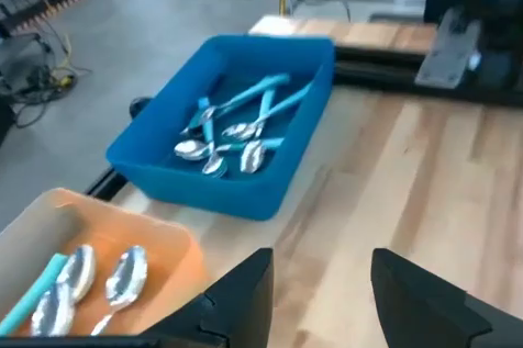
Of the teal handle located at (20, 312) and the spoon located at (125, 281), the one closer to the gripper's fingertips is the spoon.
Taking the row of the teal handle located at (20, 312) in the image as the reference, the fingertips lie above it.
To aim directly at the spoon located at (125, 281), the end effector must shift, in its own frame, down.
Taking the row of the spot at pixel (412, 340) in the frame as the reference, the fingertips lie above it.
